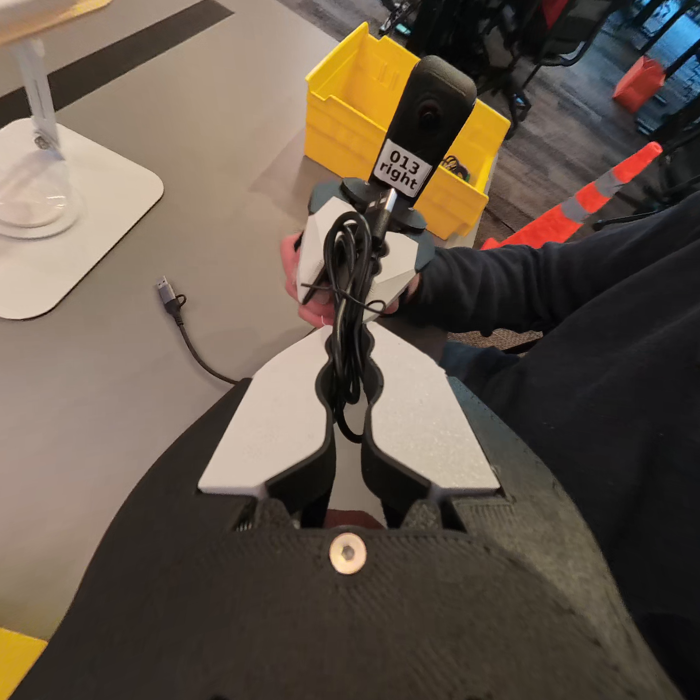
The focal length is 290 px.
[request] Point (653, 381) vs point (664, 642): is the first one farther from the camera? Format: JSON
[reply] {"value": true}
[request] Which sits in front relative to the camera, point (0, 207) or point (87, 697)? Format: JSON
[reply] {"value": "point (87, 697)"}
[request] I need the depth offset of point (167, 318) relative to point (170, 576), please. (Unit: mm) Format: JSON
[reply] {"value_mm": 271}
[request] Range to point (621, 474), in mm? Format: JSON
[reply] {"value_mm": 238}
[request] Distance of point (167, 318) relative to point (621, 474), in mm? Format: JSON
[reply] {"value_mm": 445}
